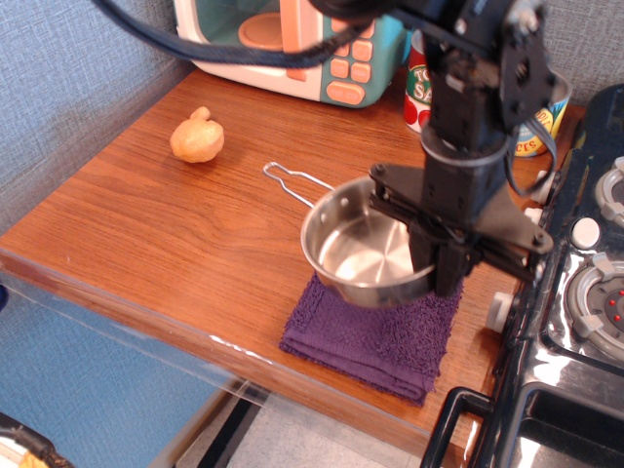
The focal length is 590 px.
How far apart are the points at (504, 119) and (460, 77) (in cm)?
2.5
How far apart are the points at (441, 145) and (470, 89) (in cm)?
3.5
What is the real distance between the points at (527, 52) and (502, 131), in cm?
3.8
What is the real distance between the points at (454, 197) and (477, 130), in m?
0.045
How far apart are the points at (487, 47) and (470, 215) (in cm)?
10.2
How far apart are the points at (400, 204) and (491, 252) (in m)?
0.058
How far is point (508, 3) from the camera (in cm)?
20.3
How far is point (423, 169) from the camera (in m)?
0.328
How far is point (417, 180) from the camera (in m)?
0.322
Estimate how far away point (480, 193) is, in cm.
28.7
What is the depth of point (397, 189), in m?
0.320
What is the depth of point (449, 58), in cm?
25.8
